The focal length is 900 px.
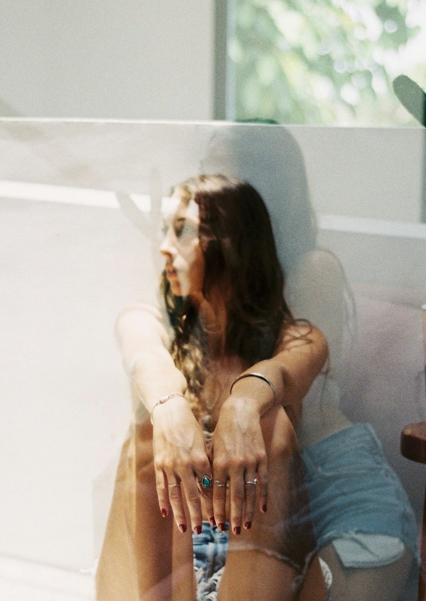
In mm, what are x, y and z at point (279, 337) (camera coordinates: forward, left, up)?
(1317, -98, -54)

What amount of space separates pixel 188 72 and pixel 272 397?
469 millimetres

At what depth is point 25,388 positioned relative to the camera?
4.29 feet

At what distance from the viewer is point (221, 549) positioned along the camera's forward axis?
1315 millimetres

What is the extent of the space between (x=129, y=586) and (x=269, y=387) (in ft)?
1.18

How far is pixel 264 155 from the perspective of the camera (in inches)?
50.9

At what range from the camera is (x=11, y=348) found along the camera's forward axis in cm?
130

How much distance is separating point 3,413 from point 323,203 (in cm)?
55

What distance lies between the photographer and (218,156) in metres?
1.27

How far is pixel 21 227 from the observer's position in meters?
1.28

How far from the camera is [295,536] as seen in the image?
1.34 meters

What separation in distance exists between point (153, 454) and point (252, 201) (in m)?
0.38

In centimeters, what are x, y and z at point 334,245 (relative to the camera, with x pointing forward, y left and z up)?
(132, -18, 8)

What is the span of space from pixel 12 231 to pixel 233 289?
0.33 meters

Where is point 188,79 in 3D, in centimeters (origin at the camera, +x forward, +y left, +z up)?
(125, 3, 30)

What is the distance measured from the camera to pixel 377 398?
4.45 feet

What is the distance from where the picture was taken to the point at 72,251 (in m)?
1.28

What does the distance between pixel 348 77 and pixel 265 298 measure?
35 centimetres
